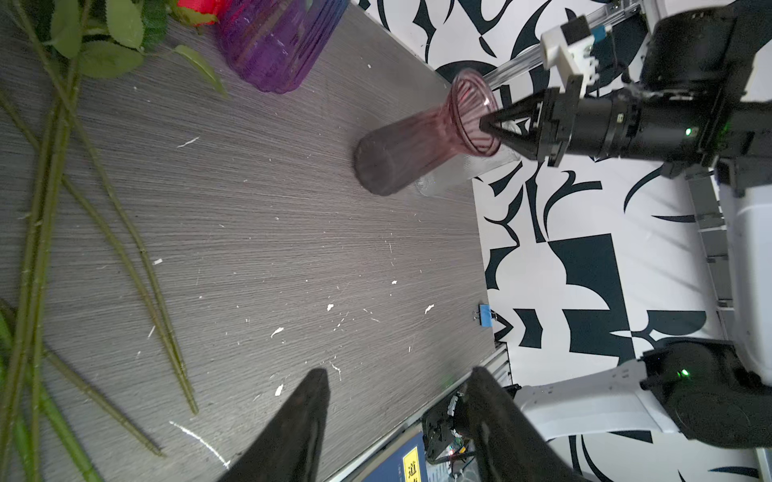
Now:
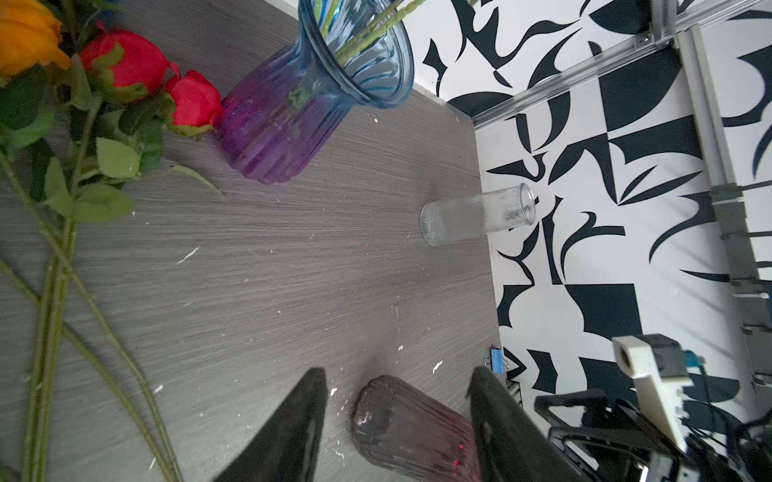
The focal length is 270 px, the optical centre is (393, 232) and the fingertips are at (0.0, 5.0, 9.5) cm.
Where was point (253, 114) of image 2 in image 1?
[256, 5]
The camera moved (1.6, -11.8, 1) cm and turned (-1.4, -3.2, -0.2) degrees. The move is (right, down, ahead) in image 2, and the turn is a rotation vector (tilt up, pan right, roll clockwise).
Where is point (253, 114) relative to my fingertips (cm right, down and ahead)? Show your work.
In image 1: (256, 5)
Lens distortion: small
With the camera's turn undone = (256, 5) rotated by (1.4, 3.2, 0.2) degrees = (273, -1)
Shift in y = -1 - 114 = -115 px
Pixels from centre = -1 - 232 = -233 px
Depth = (focal length × move down - pixels from centre × move ahead) / shift = (270 × (-11.8) - (-233) × 1) / (-115) = (-3186 - (-233)) / (-115) = -2953 / (-115) = 25.7 cm
Right of the camera ≈ -13.4 cm
Down from the camera ≈ -10.5 cm
Offset = (right, down, depth) - fingertips = (-13.4, -10.5, 25.7) - (0.0, 5.0, 9.5) = (-13.4, -15.5, 16.2) cm
Would closing now pinch that exact spot? no
